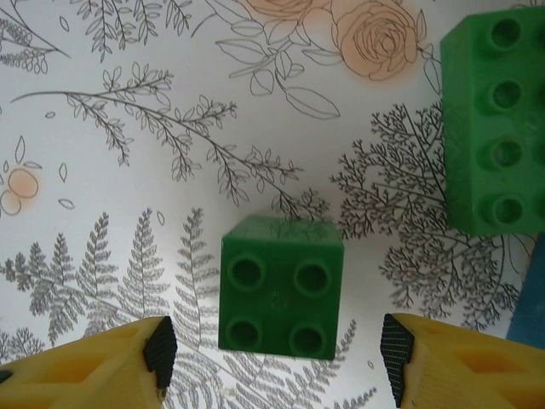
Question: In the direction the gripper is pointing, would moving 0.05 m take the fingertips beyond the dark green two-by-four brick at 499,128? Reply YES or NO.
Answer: YES

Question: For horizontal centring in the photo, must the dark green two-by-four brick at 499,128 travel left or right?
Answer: left

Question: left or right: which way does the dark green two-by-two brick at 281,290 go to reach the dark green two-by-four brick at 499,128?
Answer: right

